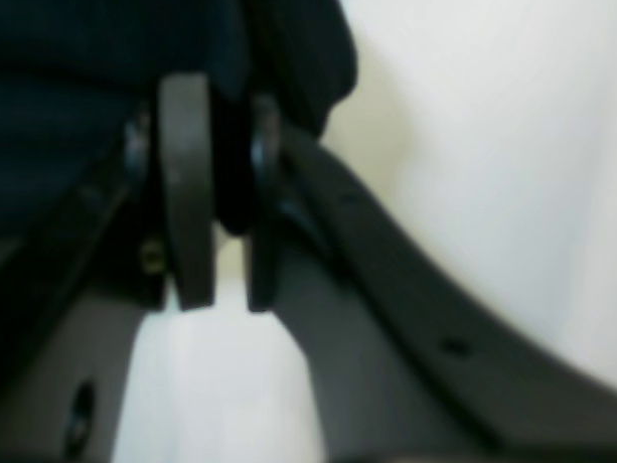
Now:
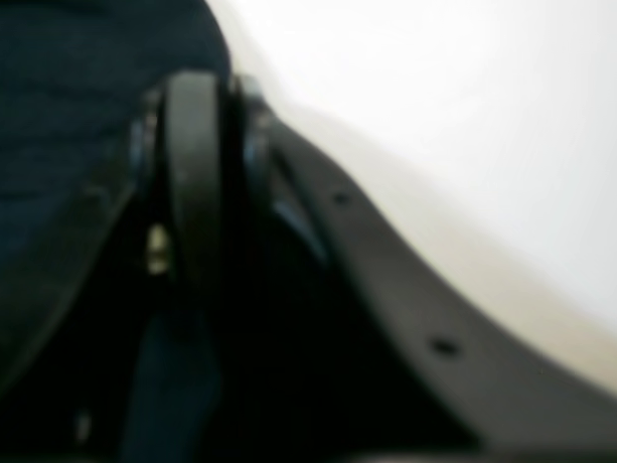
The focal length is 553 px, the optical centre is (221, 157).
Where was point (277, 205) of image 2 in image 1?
on the gripper
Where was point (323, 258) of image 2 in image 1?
on the gripper
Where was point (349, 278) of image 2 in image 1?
on the gripper
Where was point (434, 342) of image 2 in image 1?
on the gripper
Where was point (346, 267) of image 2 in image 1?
on the gripper
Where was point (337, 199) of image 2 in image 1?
on the gripper
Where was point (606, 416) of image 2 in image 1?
on the gripper
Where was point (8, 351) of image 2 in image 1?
on the gripper
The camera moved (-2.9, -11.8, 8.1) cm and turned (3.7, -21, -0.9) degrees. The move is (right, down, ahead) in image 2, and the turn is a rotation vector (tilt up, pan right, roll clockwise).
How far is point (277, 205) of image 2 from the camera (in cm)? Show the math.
Same point in image 1: it moves with the camera, so can't triangulate
Depth ≈ 8.8 cm
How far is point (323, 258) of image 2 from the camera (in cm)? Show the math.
Same point in image 1: it moves with the camera, so can't triangulate
Depth ≈ 7.5 cm
